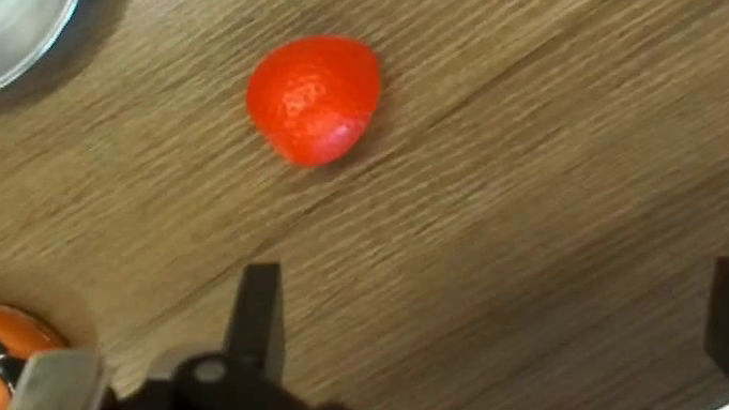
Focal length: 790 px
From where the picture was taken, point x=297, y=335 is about 12.2 in away.
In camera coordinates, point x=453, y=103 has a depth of 11.3 in.
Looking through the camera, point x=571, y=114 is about 11.3 in away.
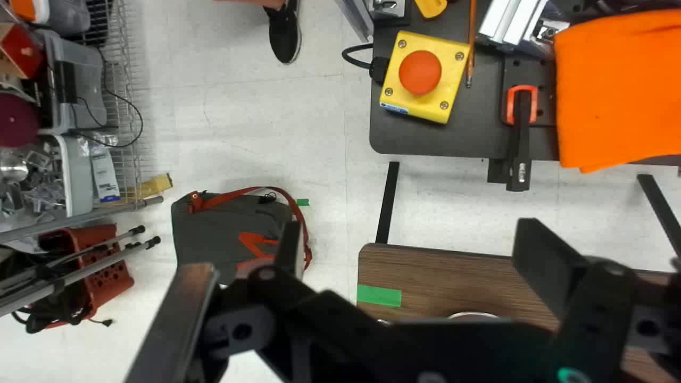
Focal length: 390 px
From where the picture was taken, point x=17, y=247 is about 51.5 in away.
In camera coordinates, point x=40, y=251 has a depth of 53.0 in.
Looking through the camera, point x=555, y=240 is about 5.3 in away.
